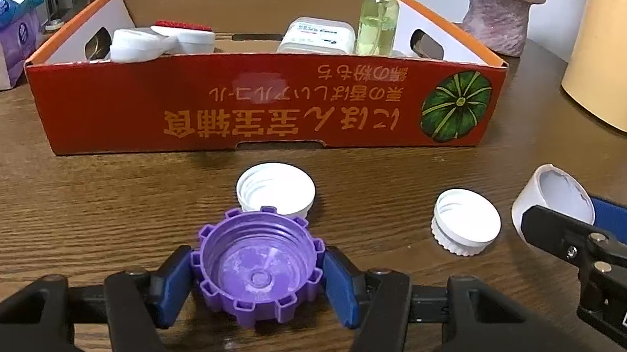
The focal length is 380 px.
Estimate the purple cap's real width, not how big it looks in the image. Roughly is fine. 5 cm
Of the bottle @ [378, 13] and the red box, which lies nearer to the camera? The red box
